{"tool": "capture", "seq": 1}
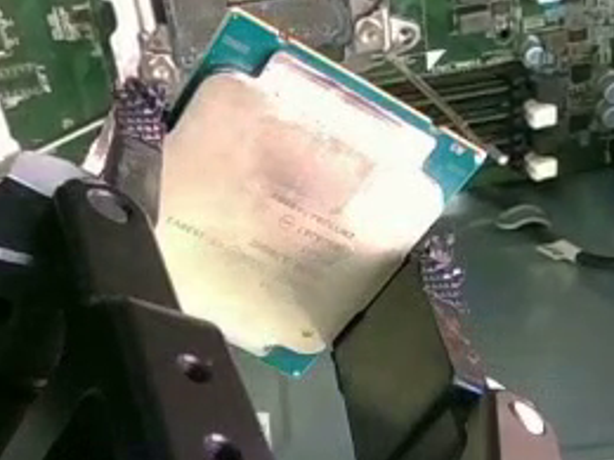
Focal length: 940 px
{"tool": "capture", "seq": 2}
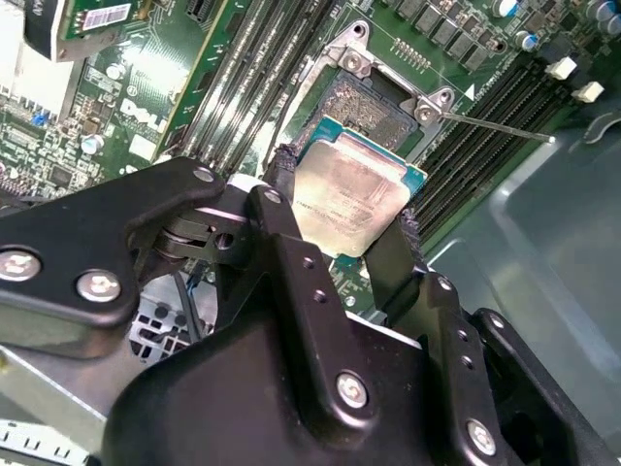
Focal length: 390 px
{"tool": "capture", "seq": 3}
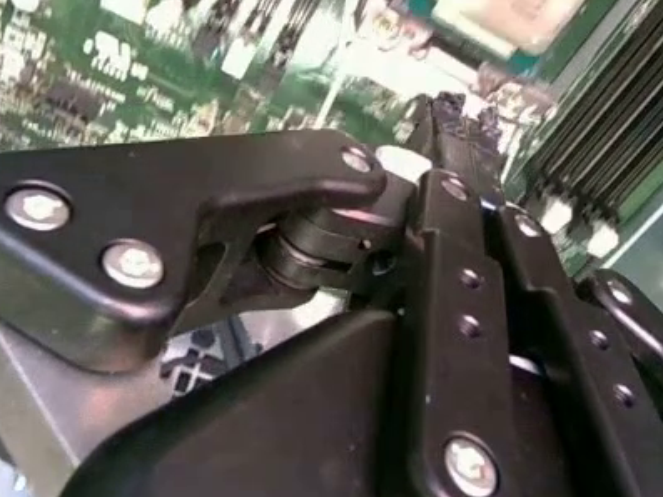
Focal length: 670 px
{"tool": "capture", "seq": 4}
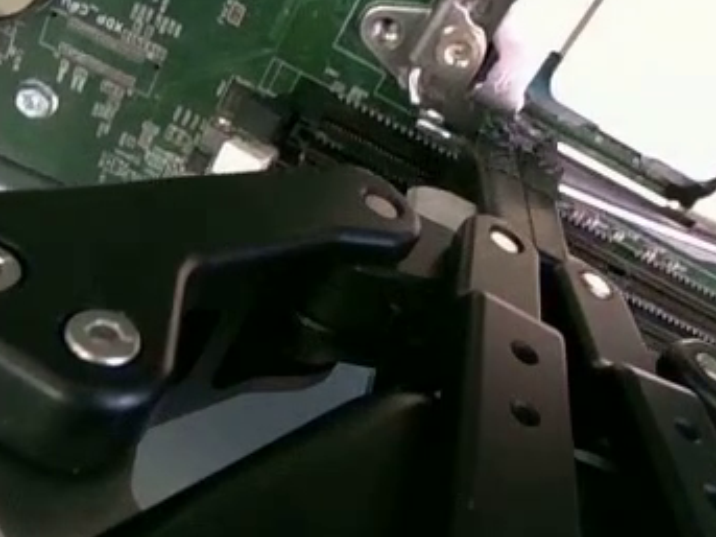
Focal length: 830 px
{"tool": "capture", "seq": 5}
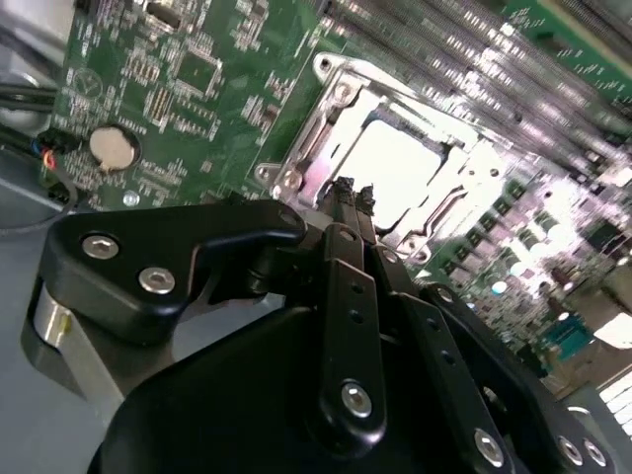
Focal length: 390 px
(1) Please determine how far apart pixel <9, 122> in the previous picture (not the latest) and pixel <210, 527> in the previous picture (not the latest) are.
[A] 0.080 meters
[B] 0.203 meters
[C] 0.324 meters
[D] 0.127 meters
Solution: [D]
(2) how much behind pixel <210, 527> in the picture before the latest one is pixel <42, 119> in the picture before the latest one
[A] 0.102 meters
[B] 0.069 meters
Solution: [A]
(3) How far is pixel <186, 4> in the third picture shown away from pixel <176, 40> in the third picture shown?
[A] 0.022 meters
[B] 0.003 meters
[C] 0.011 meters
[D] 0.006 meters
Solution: [A]
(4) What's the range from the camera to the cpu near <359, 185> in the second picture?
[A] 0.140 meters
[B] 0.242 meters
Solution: [A]
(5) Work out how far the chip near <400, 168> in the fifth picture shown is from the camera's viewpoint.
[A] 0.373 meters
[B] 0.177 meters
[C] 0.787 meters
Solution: [B]
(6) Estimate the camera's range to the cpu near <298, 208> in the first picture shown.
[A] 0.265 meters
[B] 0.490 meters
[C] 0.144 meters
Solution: [C]
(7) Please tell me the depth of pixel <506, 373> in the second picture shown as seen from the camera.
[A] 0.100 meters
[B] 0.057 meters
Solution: [A]
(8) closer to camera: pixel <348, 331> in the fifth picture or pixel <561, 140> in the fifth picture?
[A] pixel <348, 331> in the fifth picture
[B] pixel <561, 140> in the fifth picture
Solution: [A]
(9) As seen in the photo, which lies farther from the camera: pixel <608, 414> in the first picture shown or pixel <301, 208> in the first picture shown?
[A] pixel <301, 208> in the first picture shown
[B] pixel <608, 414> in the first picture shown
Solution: [B]
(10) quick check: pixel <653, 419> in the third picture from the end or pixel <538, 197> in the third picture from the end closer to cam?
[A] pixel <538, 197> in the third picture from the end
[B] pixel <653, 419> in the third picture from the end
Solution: [B]
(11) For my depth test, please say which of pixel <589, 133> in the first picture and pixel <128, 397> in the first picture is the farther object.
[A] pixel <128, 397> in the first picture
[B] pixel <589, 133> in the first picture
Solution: [B]
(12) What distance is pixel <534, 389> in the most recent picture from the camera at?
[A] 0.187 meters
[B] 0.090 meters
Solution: [B]
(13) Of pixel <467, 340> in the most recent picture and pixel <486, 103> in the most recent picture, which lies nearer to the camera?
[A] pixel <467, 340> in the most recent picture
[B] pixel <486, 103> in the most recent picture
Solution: [A]
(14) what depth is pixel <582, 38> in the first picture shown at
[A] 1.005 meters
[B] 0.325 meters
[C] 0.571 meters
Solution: [B]
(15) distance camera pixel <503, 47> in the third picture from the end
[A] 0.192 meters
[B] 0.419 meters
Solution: [A]
